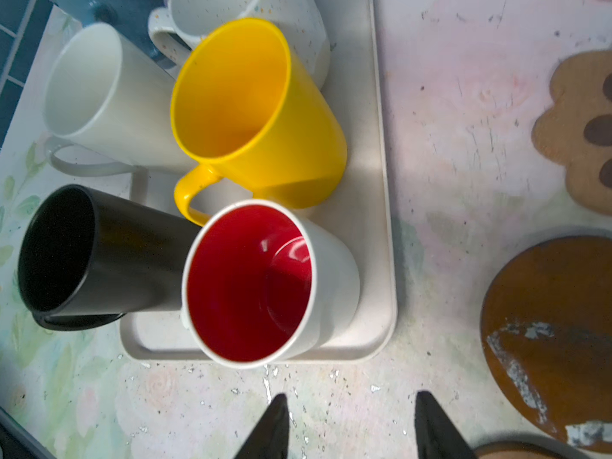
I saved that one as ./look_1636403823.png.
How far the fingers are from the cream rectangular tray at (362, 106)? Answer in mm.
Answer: It's 222 millimetres.
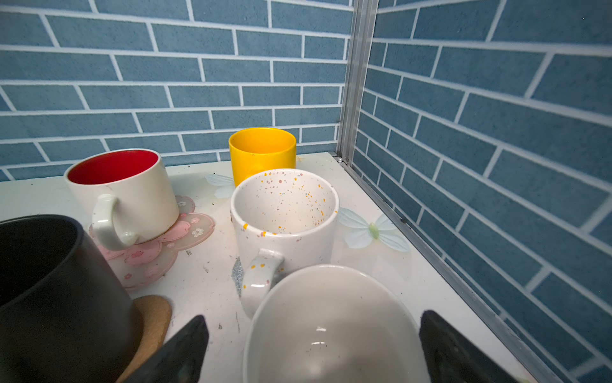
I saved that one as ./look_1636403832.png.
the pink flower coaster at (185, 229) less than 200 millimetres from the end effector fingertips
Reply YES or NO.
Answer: NO
